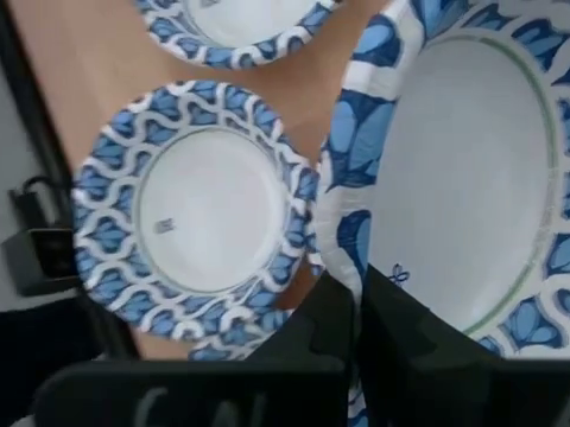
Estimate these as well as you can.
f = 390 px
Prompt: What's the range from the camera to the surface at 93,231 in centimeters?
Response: 31.2 cm

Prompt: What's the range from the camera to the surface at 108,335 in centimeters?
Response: 35.4 cm

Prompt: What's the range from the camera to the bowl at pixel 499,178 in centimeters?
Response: 15.7 cm

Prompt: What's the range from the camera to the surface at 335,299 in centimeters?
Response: 7.7 cm

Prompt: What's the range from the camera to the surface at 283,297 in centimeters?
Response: 29.8 cm

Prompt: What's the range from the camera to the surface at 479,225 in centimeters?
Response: 15.8 cm

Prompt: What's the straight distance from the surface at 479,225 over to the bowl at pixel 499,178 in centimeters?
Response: 2.2 cm

